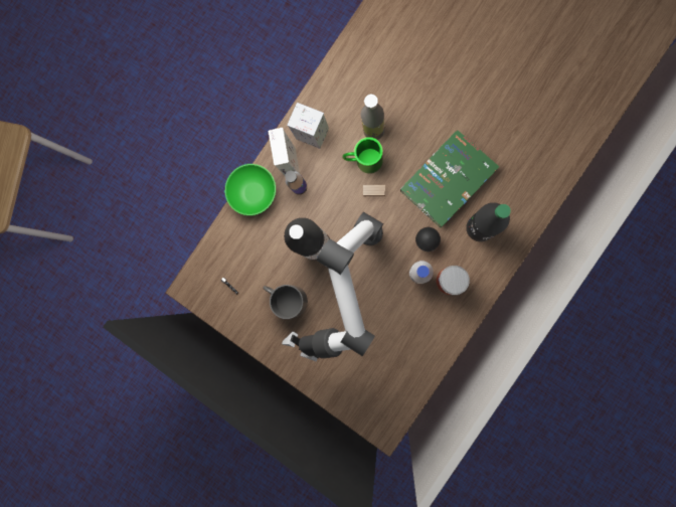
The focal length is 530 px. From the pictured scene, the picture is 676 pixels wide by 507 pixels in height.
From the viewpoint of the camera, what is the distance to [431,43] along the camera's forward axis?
4.924 feet

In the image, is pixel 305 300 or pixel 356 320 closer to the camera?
pixel 356 320

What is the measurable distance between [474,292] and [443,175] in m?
0.33

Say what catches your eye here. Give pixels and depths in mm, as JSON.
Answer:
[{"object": "mug", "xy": [287, 301], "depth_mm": 1482}, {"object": "bottle", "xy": [420, 272], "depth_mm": 1311}]

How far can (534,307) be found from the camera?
54.90 inches

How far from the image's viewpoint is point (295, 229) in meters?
1.18

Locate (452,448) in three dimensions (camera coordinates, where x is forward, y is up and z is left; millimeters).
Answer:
(1279, -469, -275)

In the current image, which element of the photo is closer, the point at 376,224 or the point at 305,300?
the point at 376,224

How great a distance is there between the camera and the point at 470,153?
1.43 metres

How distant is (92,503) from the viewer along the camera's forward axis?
7.810 feet

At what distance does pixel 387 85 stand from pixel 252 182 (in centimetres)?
47.4

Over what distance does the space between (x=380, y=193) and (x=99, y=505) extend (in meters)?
2.00

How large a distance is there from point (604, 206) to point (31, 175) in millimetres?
2473

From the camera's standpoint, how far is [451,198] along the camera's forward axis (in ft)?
4.69

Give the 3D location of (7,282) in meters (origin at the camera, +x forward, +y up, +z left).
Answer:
(2.503, -0.138, 1.588)

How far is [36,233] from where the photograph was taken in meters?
2.23

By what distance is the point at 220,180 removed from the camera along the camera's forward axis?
243.5 centimetres

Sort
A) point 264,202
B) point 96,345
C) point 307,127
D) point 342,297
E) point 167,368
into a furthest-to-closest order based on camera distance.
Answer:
point 96,345 > point 264,202 > point 307,127 > point 167,368 > point 342,297
